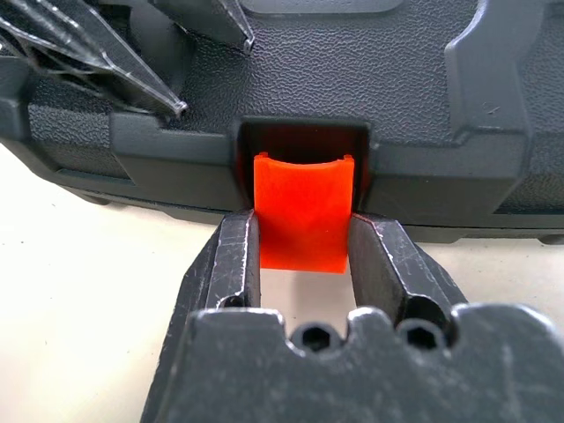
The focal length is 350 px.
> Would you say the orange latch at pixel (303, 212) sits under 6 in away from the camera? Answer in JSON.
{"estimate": true}
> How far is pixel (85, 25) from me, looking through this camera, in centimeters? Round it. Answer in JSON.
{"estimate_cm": 9}
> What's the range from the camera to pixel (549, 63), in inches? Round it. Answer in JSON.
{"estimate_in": 4}
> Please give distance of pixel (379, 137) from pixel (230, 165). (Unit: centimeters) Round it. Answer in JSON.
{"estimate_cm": 4}
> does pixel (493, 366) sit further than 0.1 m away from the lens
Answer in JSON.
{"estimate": false}
